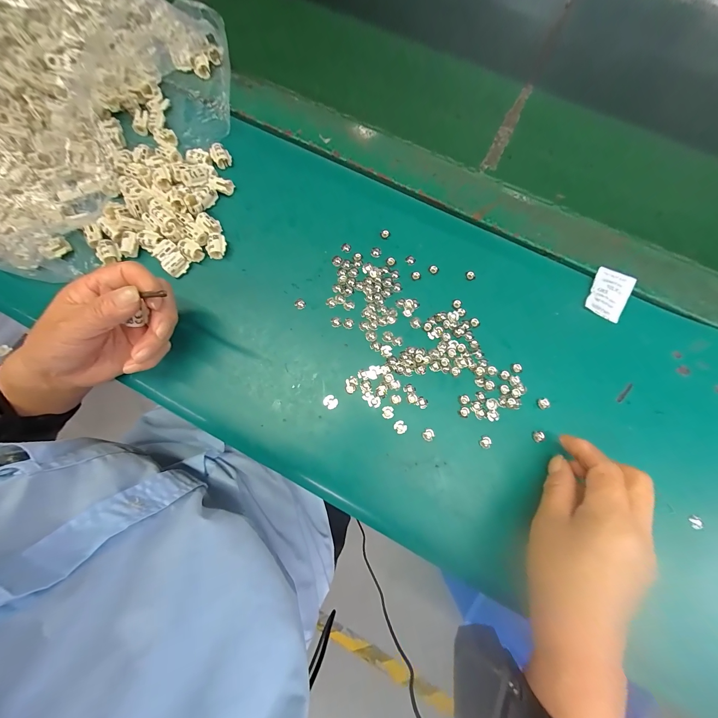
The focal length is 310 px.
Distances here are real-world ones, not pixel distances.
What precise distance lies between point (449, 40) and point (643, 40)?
11.34 inches

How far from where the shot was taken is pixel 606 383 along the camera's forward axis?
281 millimetres

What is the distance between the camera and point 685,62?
12.85 inches

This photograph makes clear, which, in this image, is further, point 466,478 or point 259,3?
point 259,3

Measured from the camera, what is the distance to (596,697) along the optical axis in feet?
0.545

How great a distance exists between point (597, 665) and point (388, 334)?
0.251 m

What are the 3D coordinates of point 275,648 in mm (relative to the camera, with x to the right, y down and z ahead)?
(-57, 196, 207)

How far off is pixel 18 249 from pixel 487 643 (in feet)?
1.697

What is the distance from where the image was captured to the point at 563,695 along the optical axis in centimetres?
17.2

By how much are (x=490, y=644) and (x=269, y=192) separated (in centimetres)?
42.6

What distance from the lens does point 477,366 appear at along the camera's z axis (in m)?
0.282

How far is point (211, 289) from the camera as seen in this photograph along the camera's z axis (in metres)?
0.303

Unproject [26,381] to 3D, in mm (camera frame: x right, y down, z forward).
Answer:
(-267, 18, 246)

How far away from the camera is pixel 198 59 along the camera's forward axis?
0.336m

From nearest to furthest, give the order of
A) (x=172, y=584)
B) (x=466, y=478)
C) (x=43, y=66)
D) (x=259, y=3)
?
(x=172, y=584) → (x=466, y=478) → (x=43, y=66) → (x=259, y=3)

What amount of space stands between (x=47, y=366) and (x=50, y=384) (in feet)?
0.116

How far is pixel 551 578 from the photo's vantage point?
19.8 cm

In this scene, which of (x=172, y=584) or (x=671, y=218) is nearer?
(x=172, y=584)

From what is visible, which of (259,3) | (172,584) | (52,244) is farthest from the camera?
(259,3)

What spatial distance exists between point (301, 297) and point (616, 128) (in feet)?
1.413

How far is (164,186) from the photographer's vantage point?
0.306 m

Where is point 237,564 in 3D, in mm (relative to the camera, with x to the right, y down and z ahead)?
(-92, 156, 232)

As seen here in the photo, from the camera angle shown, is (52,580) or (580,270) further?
(580,270)
